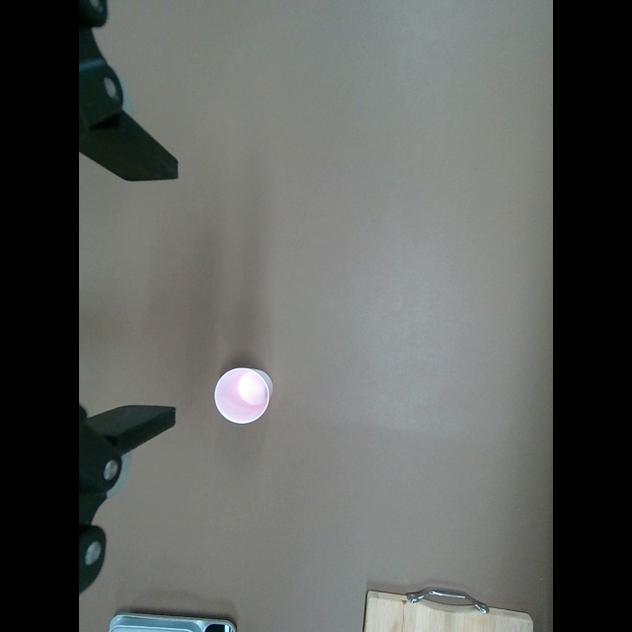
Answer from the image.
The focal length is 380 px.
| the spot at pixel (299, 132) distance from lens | 61cm. |
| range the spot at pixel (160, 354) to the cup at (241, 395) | 15cm. |
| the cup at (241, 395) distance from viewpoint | 61cm. |
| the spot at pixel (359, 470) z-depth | 59cm. |
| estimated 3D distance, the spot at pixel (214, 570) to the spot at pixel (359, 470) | 29cm. |
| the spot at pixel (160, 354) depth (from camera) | 63cm. |
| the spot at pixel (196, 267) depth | 62cm. |
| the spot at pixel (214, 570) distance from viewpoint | 61cm. |
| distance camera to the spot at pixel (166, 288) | 63cm. |
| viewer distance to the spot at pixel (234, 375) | 59cm. |
